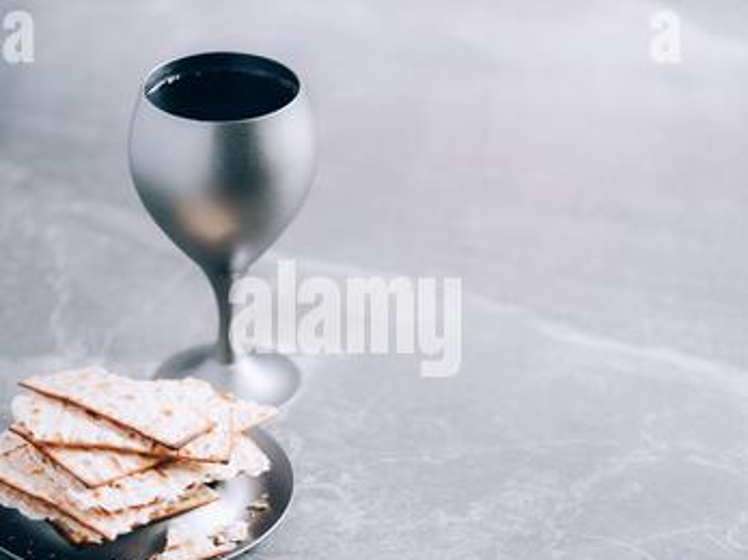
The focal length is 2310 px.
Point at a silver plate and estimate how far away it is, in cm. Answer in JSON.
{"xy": [143, 539], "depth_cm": 96.1}
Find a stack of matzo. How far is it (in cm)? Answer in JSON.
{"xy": [117, 451], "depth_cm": 96.0}
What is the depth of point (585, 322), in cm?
114.5
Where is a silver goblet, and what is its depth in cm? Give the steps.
Pixel: (225, 186)
Opposite edges: (216, 52), (238, 393)
Apparent size = √((238 - 216)² + (393 - 52)²) = 342 px
Real size ≈ 15.1 cm
Depth = focal length · real size / apparent size = 2310 · 15.1 / 342 = 102.0 cm
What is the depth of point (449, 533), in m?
0.995
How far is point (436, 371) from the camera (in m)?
1.100
